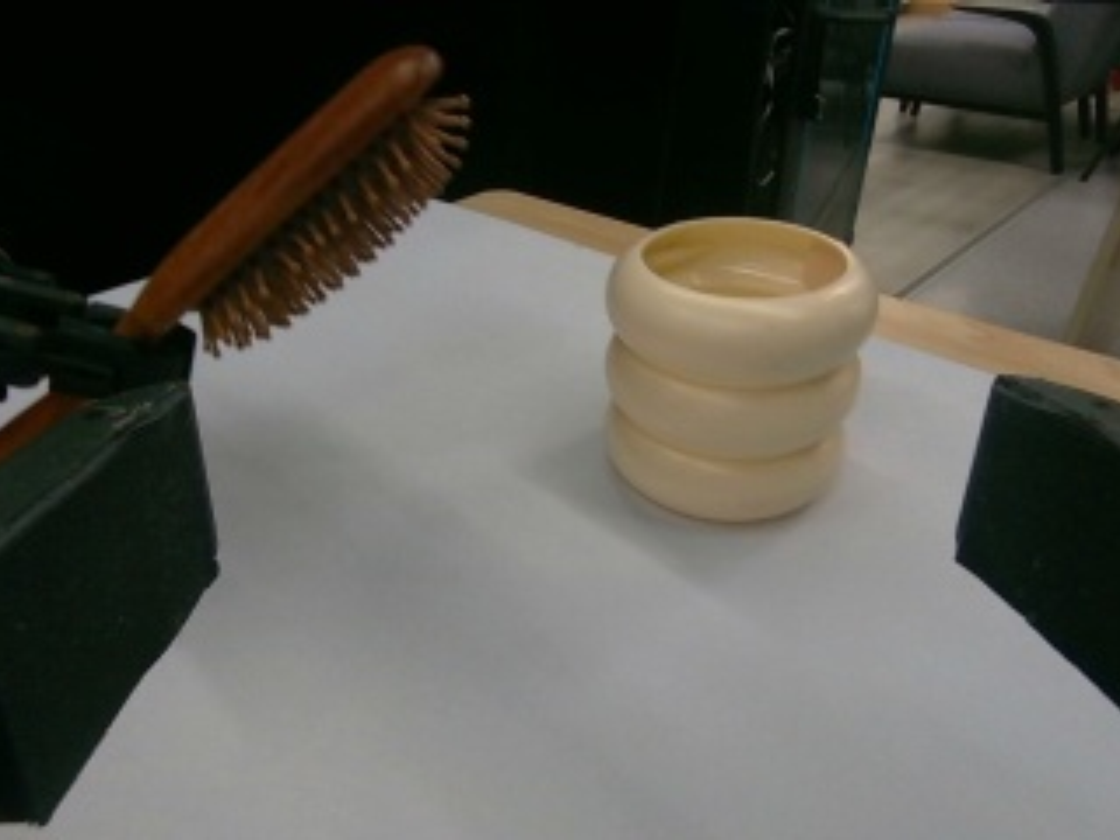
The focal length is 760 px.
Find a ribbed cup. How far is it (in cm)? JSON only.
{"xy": [733, 362], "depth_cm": 26.7}
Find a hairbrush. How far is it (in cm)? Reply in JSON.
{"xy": [299, 201], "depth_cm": 23.8}
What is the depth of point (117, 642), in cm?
7.2
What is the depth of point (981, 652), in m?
0.258
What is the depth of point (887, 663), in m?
0.256
